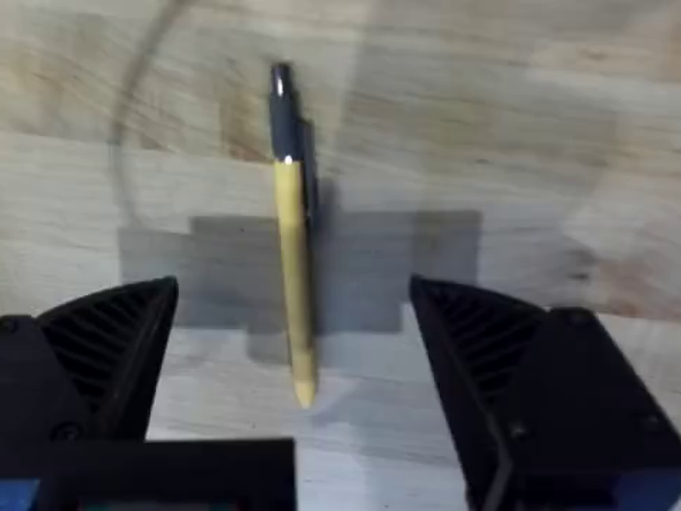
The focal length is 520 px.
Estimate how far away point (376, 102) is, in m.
0.188
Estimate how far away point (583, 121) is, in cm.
18.5
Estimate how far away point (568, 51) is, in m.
0.177
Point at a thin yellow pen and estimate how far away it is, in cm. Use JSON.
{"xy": [291, 233], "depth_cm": 20.0}
